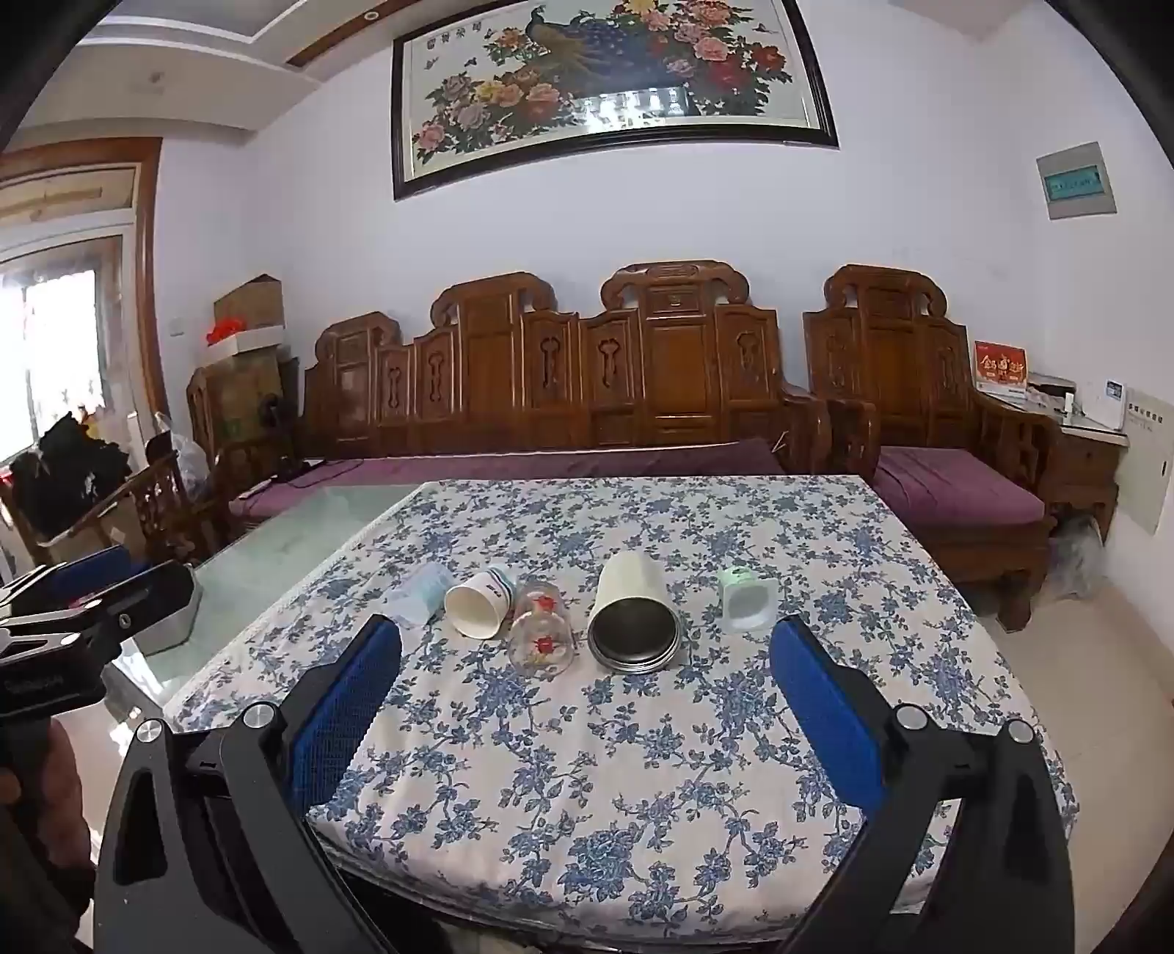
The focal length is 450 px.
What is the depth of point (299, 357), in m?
1.932
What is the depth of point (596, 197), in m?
1.401
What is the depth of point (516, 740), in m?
0.356
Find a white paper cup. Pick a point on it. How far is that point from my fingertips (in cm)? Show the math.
Where the fingertips would meet: at (587, 619), depth ≈ 12.9 cm
White paper cup: at (478, 604), depth ≈ 49.0 cm
Forward = object depth − fingertip depth = 49.0 − 12.9 = 36.1 cm
Right of the fingertips ≈ -12.0 cm
Down from the fingertips ≈ 8.7 cm
Total distance = √(forward² + right² + down²) = √(36.1² + (-12.0)² + 8.7²) = 39.0 cm
